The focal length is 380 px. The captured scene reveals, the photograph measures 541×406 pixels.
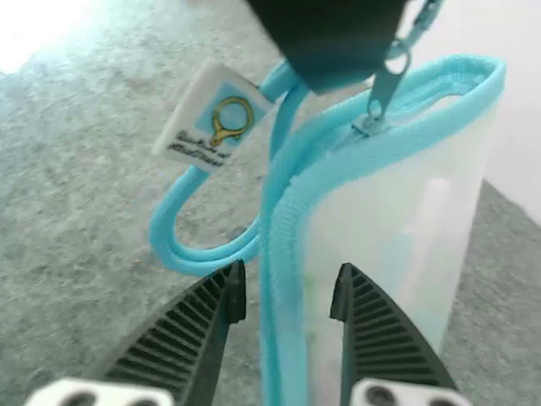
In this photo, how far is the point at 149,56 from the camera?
0.392 meters

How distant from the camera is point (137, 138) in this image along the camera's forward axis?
1.070 feet

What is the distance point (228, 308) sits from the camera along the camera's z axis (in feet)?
0.389

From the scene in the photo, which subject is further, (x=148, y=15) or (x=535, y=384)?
(x=148, y=15)

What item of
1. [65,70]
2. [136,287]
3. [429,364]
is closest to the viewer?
[429,364]

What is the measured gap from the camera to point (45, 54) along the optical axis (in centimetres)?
35.2

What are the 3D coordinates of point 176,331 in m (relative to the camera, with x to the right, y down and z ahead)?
(-0.022, 0.033, 0.096)

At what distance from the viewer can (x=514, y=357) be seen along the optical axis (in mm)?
300

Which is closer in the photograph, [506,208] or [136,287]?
[136,287]

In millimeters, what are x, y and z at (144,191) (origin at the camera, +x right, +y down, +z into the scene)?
(-94, -5, 297)

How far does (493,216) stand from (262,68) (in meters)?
0.284

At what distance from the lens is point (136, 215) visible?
0.283 metres

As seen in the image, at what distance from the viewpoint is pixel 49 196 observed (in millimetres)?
275

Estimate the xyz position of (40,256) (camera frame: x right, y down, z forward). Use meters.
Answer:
(-0.146, 0.038, 0.250)

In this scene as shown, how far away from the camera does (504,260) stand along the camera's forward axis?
35.2 cm

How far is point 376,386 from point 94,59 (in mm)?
382

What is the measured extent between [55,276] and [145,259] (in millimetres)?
55

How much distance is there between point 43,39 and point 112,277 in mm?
254

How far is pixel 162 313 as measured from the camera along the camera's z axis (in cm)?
10.0

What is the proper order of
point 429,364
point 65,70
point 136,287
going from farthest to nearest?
point 65,70 → point 136,287 → point 429,364

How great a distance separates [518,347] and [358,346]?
287mm

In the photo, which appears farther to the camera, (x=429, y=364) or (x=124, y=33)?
(x=124, y=33)

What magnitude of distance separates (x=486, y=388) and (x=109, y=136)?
0.351m
